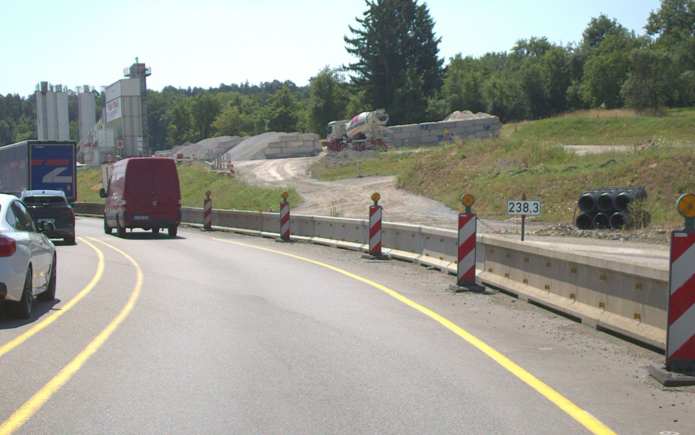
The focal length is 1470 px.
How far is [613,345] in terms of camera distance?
47.6 ft

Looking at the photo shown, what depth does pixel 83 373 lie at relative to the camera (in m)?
12.0

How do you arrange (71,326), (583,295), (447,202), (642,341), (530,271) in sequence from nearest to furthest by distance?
(642,341)
(71,326)
(583,295)
(530,271)
(447,202)

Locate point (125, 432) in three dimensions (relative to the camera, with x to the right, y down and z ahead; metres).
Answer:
(-1.39, 1.33, 9.17)

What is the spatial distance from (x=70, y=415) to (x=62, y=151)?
2692 inches

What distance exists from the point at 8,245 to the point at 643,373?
718 cm

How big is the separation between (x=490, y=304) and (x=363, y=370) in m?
7.35

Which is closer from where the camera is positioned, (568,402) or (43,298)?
(568,402)

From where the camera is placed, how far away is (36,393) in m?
10.8

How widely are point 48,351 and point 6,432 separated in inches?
180

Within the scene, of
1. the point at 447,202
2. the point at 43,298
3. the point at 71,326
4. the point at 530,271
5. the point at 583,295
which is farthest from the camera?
the point at 447,202

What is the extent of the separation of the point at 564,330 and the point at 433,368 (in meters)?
3.78

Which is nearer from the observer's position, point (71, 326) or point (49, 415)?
point (49, 415)

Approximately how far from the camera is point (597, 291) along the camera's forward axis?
56.3ft

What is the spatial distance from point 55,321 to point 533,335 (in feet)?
17.8

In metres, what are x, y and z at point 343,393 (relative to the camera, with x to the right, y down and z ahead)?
(-0.03, 1.31, 11.01)

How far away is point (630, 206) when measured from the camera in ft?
192

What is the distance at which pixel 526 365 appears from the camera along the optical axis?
505 inches

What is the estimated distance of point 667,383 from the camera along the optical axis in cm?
1166

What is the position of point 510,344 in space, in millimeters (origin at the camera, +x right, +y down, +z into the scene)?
(1603, 1240, 14482)

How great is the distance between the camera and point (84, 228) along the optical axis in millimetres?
41606

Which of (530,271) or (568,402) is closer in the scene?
(568,402)

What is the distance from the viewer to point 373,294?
70.7 ft
